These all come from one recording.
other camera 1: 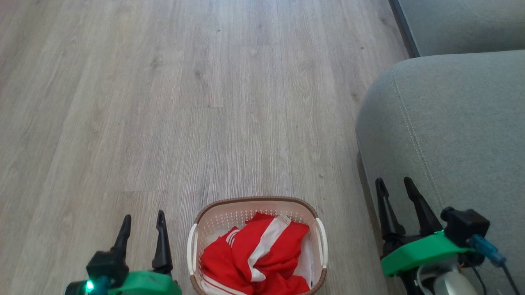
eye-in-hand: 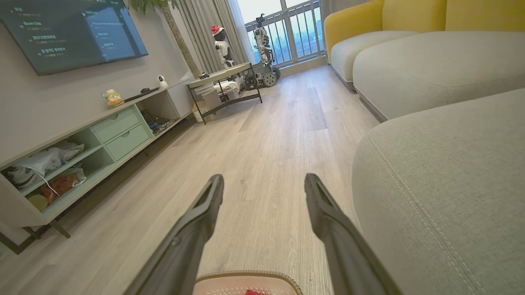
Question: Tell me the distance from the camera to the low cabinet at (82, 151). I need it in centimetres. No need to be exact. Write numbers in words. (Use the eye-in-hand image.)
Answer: One hundred forty-two centimetres.

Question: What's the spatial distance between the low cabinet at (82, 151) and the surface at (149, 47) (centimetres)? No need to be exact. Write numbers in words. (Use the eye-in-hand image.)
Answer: One hundred seventy-nine centimetres.

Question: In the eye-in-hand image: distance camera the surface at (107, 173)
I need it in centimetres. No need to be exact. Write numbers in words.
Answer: One hundred forty-three centimetres.

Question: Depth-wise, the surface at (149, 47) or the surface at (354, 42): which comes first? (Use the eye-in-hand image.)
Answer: The surface at (354, 42).

